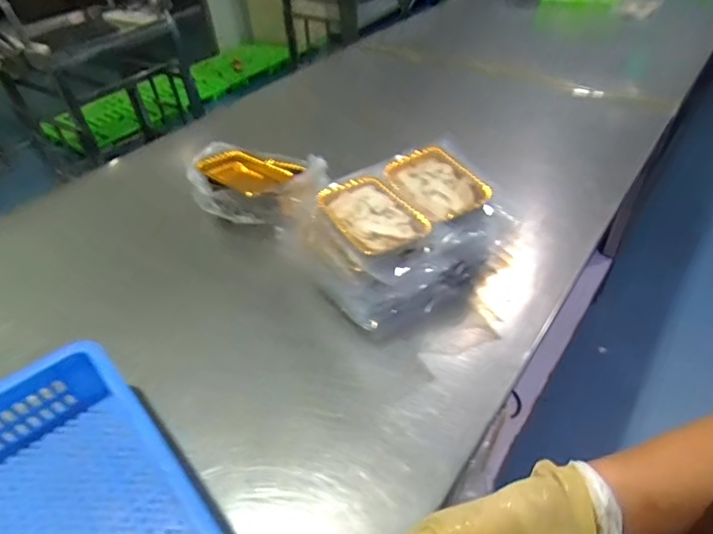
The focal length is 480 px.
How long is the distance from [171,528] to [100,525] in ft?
0.28

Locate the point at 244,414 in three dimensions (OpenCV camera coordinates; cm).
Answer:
(-15.6, 20.5, 66.4)

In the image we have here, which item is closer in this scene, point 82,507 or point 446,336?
point 82,507

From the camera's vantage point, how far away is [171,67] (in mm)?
2423

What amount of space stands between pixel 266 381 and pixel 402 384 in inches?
7.66

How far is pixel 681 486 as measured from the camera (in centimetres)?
32.3

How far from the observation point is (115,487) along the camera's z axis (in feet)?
1.93

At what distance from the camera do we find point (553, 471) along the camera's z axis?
343 millimetres

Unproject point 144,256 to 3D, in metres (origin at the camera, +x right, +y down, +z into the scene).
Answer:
(-0.483, -0.024, 1.093)

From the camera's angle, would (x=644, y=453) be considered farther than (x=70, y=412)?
No

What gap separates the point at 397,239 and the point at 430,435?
286mm

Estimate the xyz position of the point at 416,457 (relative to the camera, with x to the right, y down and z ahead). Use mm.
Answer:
(75, 240, 601)

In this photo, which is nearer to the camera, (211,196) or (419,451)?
(419,451)

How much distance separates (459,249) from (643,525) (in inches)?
18.42

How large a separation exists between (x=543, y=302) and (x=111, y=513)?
0.69 meters

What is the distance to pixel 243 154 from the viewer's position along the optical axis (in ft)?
3.41

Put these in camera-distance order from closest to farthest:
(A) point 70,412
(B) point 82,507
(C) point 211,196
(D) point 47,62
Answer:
(B) point 82,507
(A) point 70,412
(C) point 211,196
(D) point 47,62

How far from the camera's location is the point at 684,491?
0.32 metres

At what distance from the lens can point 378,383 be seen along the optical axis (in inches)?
26.74

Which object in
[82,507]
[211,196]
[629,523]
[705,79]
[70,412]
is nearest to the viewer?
[629,523]

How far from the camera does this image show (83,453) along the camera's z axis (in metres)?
0.63

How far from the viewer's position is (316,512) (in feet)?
1.83

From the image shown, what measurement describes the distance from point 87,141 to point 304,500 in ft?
6.82
